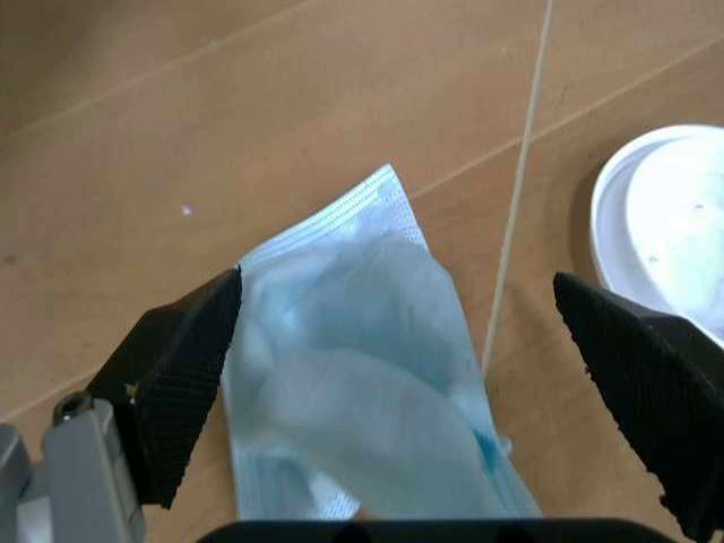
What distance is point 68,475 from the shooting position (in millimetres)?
58

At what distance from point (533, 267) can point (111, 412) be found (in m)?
0.23

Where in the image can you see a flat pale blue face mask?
(362, 375)

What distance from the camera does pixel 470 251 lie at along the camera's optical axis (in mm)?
239

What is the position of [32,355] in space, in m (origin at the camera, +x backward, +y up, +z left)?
(-0.243, -0.041, 0.217)

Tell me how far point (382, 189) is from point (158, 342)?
0.597 ft

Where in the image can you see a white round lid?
[663, 232]

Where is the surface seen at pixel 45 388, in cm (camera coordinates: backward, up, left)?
(-23.4, -5.5, 20.0)

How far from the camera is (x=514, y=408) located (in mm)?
204

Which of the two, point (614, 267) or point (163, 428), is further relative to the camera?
point (614, 267)

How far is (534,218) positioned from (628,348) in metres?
0.17

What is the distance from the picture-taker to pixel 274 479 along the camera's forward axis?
18.8 centimetres

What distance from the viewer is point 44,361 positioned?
24.1 centimetres

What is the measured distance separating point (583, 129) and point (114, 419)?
0.997ft

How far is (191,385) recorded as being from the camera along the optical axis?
0.09 metres

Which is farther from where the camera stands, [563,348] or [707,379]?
[563,348]

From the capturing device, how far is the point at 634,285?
7.70 inches

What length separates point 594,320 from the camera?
10.1 cm

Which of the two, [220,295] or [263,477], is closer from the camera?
[220,295]
